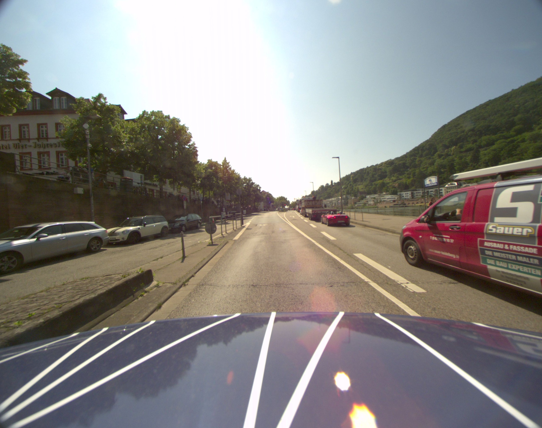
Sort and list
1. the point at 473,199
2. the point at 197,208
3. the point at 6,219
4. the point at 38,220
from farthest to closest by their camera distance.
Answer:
1. the point at 197,208
2. the point at 38,220
3. the point at 6,219
4. the point at 473,199

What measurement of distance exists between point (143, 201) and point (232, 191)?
865 inches

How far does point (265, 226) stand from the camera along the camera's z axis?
1832cm

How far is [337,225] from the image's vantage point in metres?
16.7

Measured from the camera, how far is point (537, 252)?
2.43m

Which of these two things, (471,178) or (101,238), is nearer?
(471,178)

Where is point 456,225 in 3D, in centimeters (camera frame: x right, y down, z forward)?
(370, 23, 396)

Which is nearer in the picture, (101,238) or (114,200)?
(101,238)

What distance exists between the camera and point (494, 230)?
3.00 meters

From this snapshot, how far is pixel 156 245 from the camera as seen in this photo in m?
11.1

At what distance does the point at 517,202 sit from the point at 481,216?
50cm

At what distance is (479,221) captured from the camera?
356cm

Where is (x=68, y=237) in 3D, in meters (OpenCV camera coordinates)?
(-7.95, 0.91, 8.03)

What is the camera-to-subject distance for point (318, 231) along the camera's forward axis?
13500 millimetres

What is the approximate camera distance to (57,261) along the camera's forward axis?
825 cm

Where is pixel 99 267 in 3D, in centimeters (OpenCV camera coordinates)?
(-598, 184, 712)

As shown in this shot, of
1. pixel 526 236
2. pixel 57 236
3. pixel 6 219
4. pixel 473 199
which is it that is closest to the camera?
pixel 526 236

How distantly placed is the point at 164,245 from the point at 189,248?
2129 mm

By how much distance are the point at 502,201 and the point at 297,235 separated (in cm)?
909

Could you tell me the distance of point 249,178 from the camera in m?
53.3

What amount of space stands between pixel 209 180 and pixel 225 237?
61.5 feet

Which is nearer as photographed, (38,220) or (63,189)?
(38,220)

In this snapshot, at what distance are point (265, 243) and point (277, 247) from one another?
1146 mm
